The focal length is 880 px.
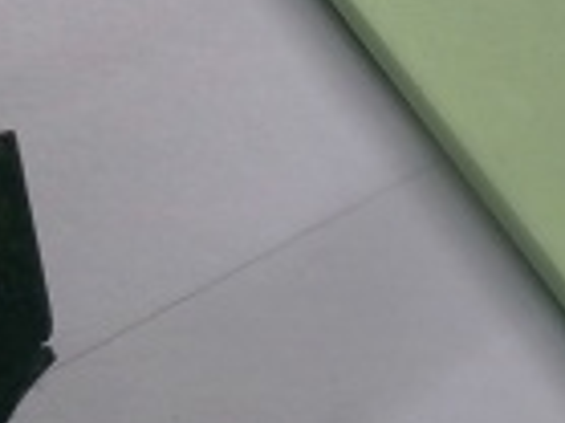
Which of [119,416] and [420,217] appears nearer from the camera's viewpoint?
[119,416]

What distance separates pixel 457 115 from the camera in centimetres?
21.4

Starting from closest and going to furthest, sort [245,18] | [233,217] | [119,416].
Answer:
[119,416], [233,217], [245,18]

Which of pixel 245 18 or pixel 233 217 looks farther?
pixel 245 18

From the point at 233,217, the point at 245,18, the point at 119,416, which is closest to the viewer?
the point at 119,416

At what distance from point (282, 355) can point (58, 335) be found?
44mm

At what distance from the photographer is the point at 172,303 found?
184mm

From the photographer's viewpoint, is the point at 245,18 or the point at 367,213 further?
the point at 245,18

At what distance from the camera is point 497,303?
196 mm

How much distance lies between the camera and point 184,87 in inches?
8.30

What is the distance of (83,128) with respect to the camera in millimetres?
201

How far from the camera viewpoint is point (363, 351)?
0.607 ft

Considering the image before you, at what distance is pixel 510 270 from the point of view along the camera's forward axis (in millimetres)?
200

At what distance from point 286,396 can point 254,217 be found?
0.135 ft

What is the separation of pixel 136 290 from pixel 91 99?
0.156 feet

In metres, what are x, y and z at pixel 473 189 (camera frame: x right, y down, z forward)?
(0.046, -0.005, 0.209)

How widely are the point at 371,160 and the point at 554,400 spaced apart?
0.07 meters

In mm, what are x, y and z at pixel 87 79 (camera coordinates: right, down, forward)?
(-43, -30, 208)

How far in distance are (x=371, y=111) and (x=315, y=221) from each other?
3.5 cm

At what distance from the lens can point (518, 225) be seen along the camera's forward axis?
0.20 meters

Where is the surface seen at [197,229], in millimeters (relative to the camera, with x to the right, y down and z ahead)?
(-18, 4, 193)

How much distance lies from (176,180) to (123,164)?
0.039 feet

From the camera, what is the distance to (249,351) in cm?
18.2
